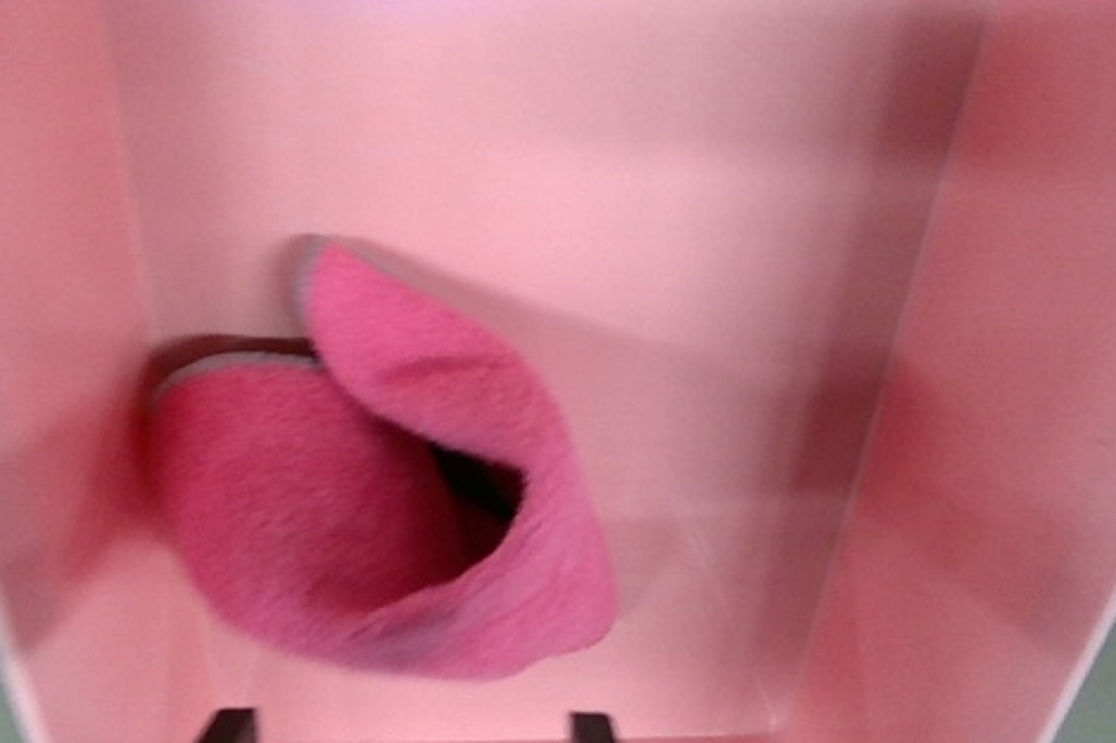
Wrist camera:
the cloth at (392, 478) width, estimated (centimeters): 9.9
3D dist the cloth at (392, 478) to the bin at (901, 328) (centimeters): 15.7
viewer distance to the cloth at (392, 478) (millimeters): 246
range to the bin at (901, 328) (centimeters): 27.3
